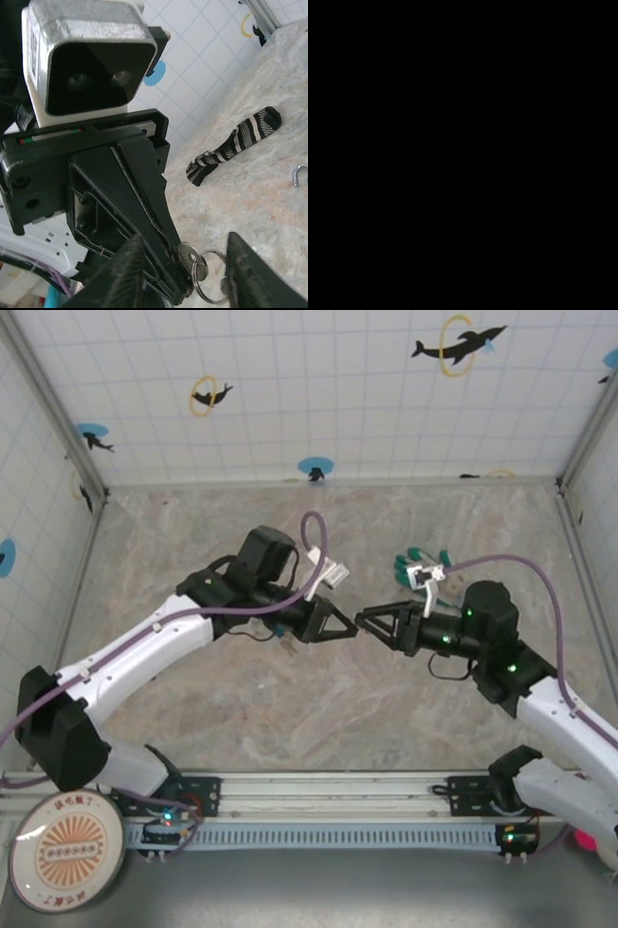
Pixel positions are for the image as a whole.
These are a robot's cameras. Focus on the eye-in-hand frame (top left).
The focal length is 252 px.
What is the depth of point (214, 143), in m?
0.64
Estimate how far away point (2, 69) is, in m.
0.15
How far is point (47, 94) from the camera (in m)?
0.10
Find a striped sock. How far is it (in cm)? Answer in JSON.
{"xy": [235, 144], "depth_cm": 55.0}
